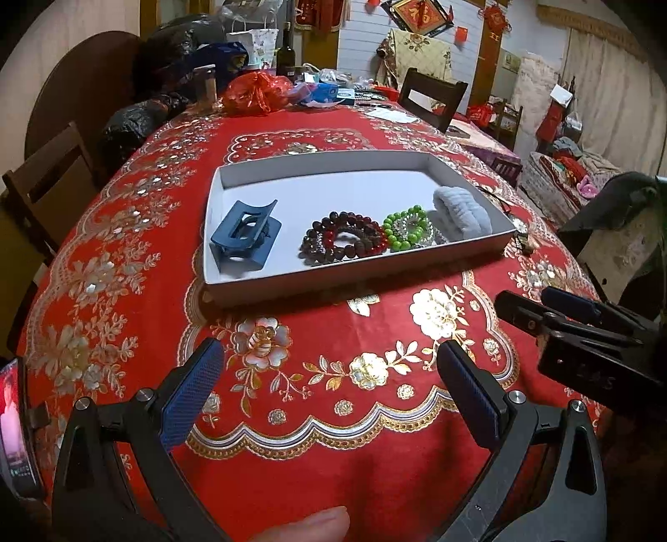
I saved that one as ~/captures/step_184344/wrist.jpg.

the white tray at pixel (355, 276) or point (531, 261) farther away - point (531, 261)
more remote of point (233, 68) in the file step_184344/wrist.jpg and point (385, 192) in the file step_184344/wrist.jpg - point (233, 68) in the file step_184344/wrist.jpg
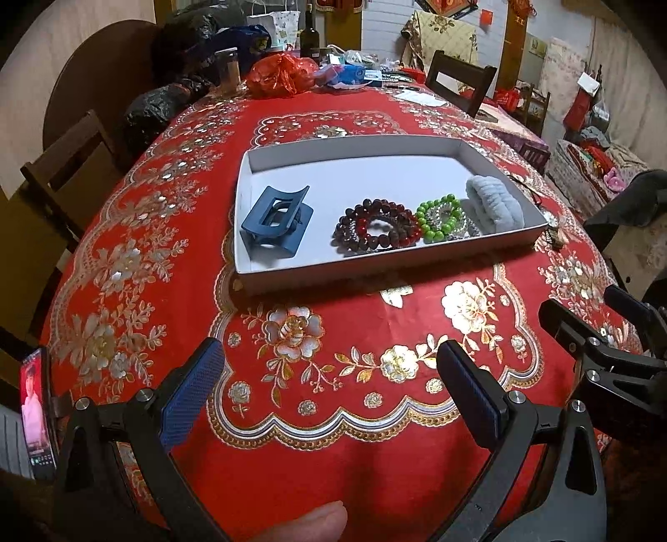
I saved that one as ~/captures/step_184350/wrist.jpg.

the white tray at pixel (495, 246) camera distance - 8.9 inches
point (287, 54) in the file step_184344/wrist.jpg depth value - 28.0 inches
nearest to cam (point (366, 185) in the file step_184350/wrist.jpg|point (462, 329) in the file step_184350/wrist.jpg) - point (462, 329) in the file step_184350/wrist.jpg
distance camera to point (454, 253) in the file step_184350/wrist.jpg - 8.6 inches
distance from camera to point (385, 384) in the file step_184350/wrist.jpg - 6.5 inches
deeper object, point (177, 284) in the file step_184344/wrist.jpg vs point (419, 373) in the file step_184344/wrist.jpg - point (177, 284) in the file step_184344/wrist.jpg
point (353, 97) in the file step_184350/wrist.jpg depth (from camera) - 22.6 inches
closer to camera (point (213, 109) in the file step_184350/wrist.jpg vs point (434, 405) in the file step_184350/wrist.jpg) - point (434, 405) in the file step_184350/wrist.jpg
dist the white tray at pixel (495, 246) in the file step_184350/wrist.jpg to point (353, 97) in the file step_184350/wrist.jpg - 22.7 inches
